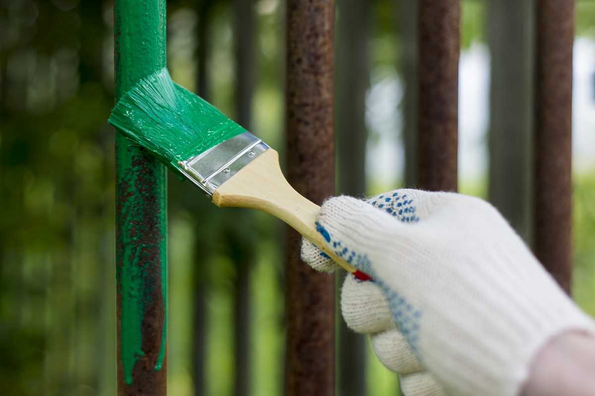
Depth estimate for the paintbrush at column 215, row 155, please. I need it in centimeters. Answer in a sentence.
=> The paintbrush at column 215, row 155 is at a depth of 50.1cm.
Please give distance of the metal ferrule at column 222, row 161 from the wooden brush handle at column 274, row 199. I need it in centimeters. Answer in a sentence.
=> The real-world distance between the metal ferrule at column 222, row 161 and the wooden brush handle at column 274, row 199 is approximately 4.0cm.
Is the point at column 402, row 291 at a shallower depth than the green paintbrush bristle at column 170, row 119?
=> yes
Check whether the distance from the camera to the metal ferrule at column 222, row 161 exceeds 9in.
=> yes
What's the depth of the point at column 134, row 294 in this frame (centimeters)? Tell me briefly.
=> The point at column 134, row 294 sits 51.5cm from the camera.
